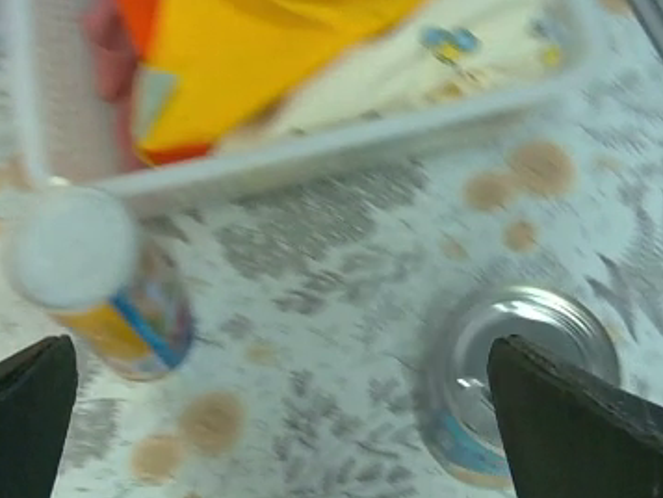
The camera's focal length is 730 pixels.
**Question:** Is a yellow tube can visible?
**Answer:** yes

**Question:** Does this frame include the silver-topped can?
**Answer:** yes

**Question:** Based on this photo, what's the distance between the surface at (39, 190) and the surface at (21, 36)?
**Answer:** roughly 11.5 cm

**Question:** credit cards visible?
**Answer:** no

